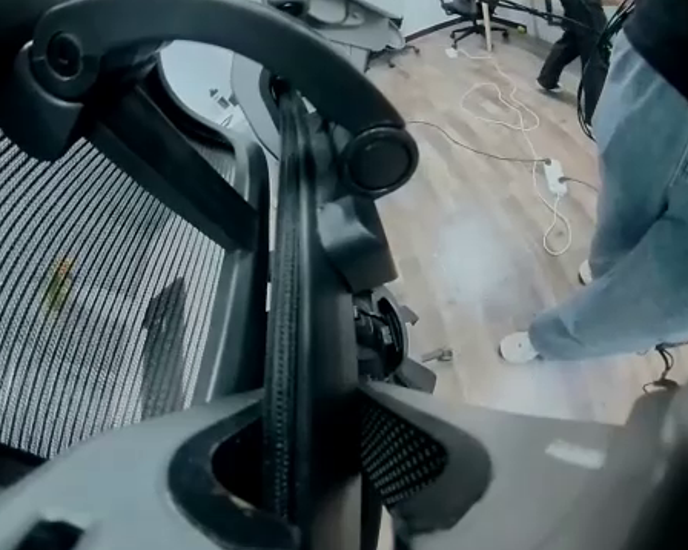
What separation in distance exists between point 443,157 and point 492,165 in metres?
0.307

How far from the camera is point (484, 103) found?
1.356 m

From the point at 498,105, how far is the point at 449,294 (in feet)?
4.776

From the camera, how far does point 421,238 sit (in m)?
1.202

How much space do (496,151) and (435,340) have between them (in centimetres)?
115.3

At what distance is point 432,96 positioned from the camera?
163.2cm

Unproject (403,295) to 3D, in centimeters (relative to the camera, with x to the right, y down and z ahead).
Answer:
(28.9, 10.0, 112.4)

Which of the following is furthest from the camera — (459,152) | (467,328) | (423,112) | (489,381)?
(423,112)

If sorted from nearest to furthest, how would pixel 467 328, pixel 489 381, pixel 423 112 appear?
pixel 489 381 → pixel 467 328 → pixel 423 112

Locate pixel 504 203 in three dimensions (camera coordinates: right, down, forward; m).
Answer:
(0.824, -0.358, 1.058)

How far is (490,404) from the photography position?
77.4 cm

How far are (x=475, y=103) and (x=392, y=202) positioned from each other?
107.0 cm

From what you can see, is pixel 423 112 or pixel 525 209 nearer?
pixel 525 209

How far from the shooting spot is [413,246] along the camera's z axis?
3.945 ft

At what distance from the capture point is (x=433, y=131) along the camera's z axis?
4.801 feet

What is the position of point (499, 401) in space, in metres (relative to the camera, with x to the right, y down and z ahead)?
(0.614, 0.483, 0.762)

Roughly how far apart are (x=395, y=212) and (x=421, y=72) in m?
1.796

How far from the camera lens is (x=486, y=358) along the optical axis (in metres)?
0.853

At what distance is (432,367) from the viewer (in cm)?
93.2

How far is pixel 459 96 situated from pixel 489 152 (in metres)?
0.741

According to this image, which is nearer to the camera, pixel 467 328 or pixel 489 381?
pixel 489 381

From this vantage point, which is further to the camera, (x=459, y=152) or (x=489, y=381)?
(x=459, y=152)

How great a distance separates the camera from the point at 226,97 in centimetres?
154.2
